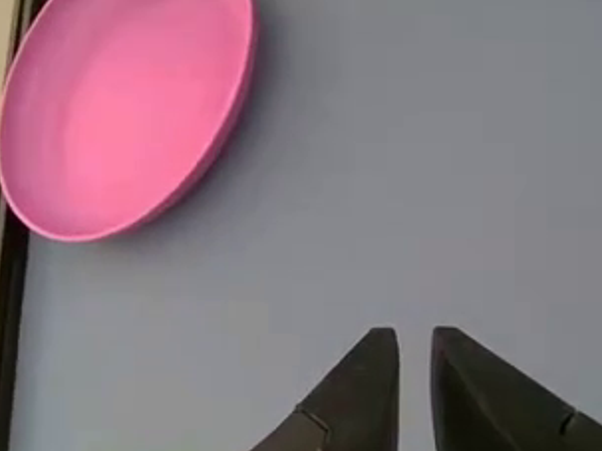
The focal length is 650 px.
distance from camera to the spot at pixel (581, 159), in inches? Roughly 9.6 inches.
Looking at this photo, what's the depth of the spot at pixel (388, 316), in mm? Roughly 271 millimeters.
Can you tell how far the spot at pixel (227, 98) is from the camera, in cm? Roughly 35.7 centimeters.
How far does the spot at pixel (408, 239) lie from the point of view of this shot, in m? Roughly 0.276 meters.
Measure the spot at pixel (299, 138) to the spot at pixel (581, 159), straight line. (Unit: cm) Roughly 13.7 centimeters.
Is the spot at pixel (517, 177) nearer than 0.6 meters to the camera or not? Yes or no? Yes.
